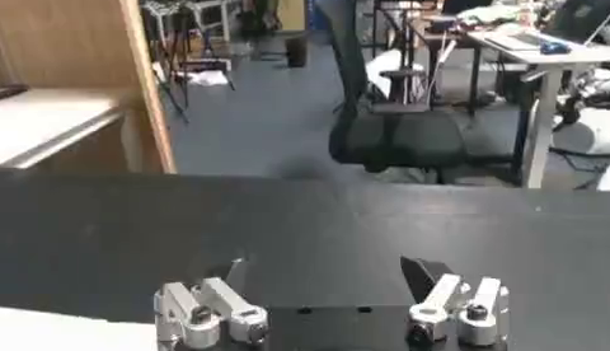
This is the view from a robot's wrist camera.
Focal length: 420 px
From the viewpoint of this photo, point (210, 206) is 0.599 m away.
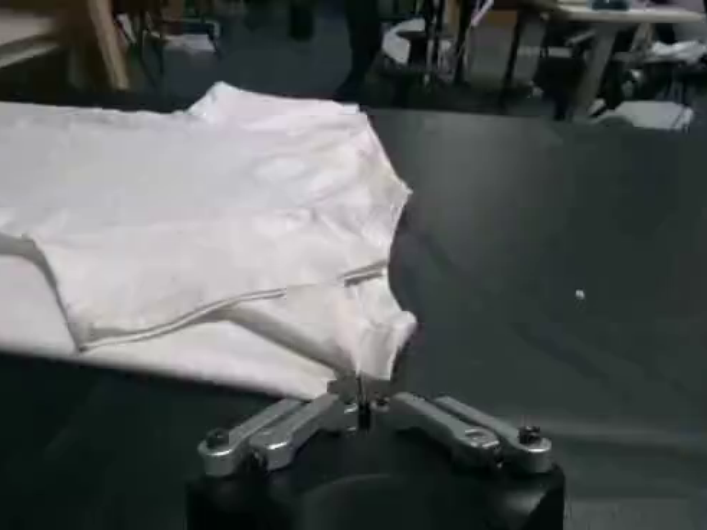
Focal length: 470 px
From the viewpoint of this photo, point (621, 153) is 0.494 m away.
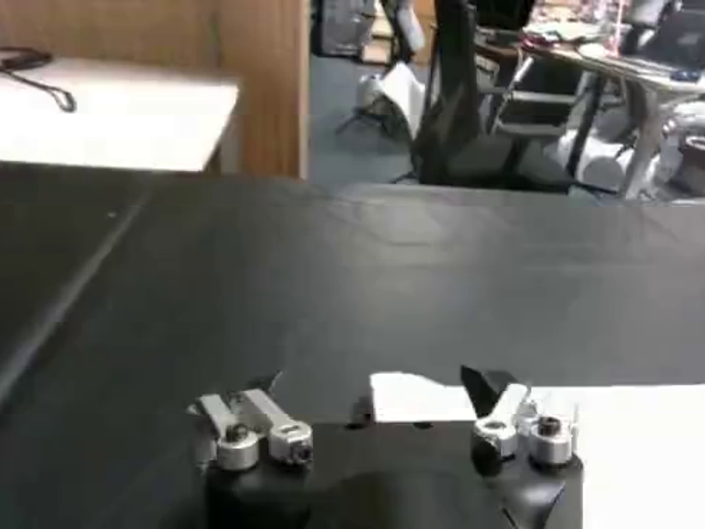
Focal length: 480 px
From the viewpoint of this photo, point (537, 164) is 1.648 m away.
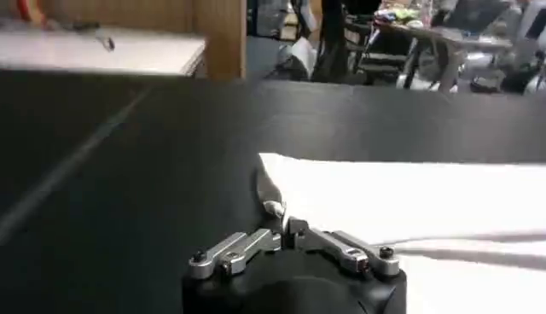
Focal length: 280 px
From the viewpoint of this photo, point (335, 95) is 0.496 m away.
